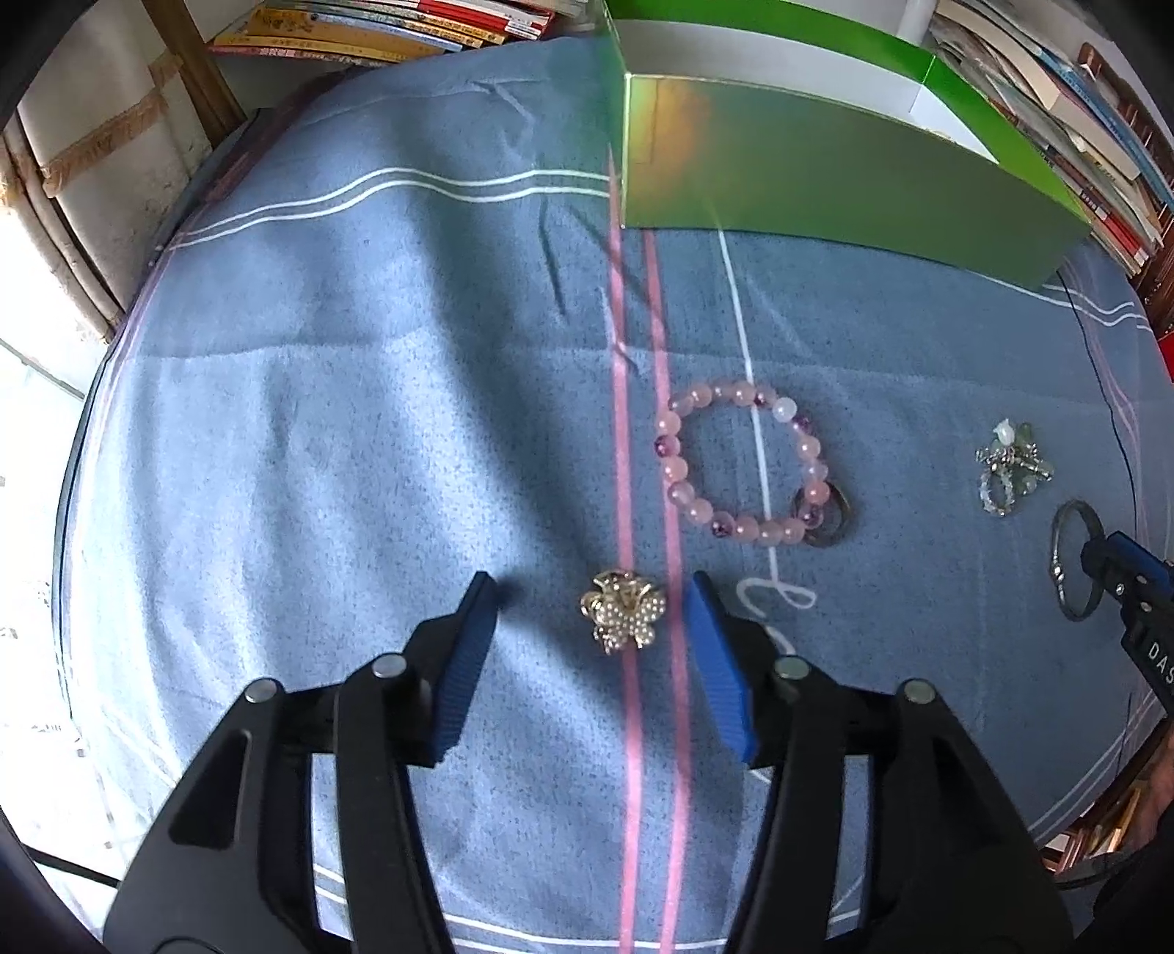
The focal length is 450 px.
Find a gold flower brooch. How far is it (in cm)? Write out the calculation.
Pixel: (624, 611)
Edges: (585, 617), (665, 602)
Apparent size = sqrt((665 - 585)**2 + (617 - 602)**2) = 81 px
Real size ~ 2.3 cm
Depth = focal length * real size / apparent size = 450 * 2.3 / 81 = 12.8 cm
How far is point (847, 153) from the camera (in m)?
0.12
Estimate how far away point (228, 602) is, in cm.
12.6
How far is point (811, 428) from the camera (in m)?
0.14
